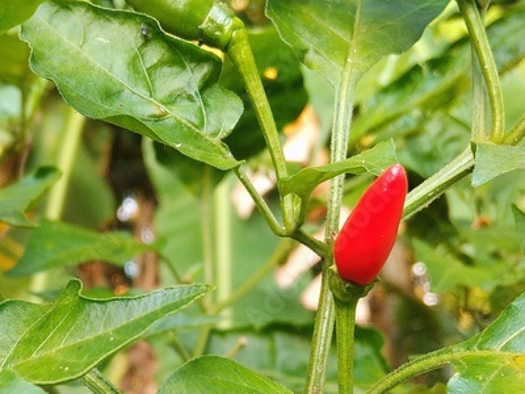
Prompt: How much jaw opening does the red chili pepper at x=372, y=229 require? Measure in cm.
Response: 0.9

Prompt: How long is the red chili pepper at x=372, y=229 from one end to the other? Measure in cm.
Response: 2.2

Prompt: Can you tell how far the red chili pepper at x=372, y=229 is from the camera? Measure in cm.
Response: 20.4

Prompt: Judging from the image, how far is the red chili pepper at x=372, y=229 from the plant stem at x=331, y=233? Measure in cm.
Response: 1.9

